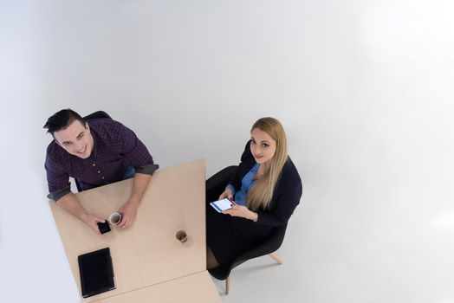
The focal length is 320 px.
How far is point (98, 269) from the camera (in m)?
1.809
